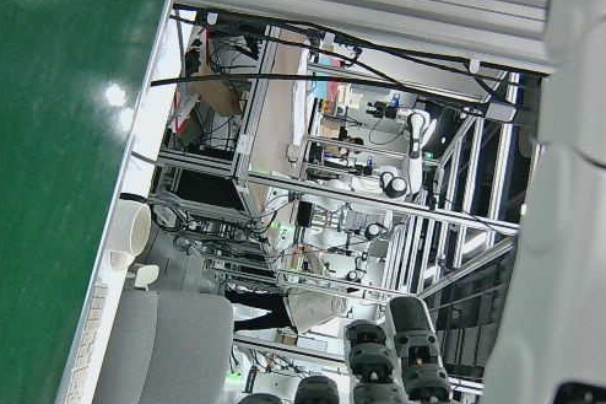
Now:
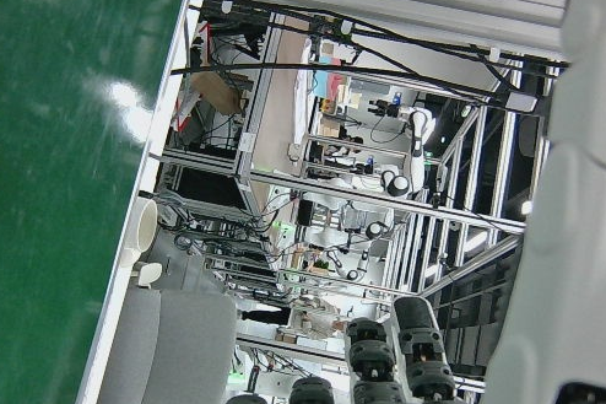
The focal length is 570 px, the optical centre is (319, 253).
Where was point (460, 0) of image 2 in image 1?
[441, 13]
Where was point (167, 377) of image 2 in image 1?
[164, 378]
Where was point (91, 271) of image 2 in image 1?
[69, 283]
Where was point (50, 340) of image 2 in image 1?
[28, 350]
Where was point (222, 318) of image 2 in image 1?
[219, 319]
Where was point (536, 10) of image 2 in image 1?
[515, 23]
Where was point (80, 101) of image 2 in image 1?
[54, 123]
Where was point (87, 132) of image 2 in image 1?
[62, 151]
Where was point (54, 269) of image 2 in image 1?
[30, 282]
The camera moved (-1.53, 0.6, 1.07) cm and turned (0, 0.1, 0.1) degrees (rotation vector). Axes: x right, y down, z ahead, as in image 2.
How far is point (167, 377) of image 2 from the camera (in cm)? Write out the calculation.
In image 1: (164, 378)
Lens distortion: small
Without the rotation = (164, 378) rotated by (0, -0.1, -0.1) degrees = (163, 378)
Parallax in x = 163 - 167 = -4 px, too small to triangulate
Depth ~ 181.3 cm
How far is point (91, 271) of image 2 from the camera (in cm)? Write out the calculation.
In image 1: (69, 283)
Lens distortion: small
Without the rotation = (69, 283) rotated by (0, -0.1, -0.1) degrees = (68, 283)
Parallax in x = 68 - 91 = -23 px
Pixels from centre = 68 - 319 = -251 px
Depth = (focal length * move right - pixels from centre * move ahead) / parallax = (570 * (-1.53) - (-251) * 1.07) / (-23) = (-872.1 - (-268.57)) / (-23) = -603.53 / (-23) = 26.2 cm
